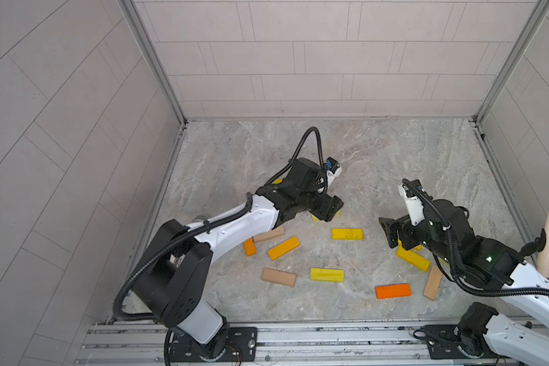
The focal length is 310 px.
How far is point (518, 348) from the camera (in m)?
0.571
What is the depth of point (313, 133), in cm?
73.3
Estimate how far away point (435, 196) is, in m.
1.017
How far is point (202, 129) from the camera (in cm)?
120.1
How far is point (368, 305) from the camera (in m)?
0.804
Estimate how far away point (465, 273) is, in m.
0.539
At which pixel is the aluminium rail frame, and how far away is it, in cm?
(279, 344), 75.1 cm
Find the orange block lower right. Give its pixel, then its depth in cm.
(402, 289), 83.1 cm
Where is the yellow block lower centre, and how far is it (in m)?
(325, 275), 0.861 m
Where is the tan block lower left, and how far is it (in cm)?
(270, 275), 85.2 cm
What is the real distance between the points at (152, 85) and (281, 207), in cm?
73.6
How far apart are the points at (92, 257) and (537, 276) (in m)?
0.659
